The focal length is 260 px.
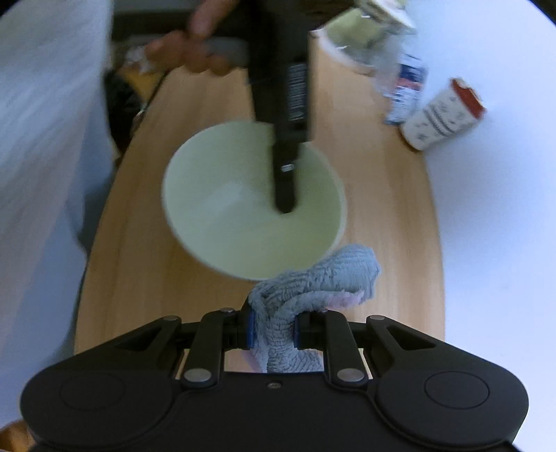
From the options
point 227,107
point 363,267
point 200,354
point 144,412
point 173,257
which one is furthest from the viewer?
point 227,107

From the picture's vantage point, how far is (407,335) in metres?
0.08

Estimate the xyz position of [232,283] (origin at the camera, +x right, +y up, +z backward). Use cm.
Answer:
(-4.1, -3.8, -25.7)

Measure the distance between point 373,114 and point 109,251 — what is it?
0.48 m

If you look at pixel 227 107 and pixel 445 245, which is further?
pixel 445 245

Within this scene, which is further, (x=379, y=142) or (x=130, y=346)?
(x=379, y=142)

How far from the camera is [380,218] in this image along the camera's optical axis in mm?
365

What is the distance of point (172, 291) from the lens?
9.16 inches

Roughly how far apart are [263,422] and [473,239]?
1.602 ft

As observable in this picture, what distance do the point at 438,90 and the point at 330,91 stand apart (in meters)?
0.28

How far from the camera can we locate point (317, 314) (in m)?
0.10

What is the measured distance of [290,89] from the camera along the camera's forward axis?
0.14 m

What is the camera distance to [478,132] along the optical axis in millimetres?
353

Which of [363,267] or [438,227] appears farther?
[438,227]

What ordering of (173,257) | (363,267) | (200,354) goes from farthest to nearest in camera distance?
(173,257), (363,267), (200,354)

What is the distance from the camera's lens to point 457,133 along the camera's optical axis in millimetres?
399

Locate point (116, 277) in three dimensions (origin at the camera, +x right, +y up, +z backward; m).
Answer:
(-0.148, -0.031, -0.214)

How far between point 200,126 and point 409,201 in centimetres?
35.5

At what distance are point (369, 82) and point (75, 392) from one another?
626 mm

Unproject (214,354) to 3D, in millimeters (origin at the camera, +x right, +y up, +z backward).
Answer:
(-16, -30, -67)

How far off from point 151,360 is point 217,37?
7.29 inches

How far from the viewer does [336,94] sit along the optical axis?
1.298 ft

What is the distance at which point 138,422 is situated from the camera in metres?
0.04
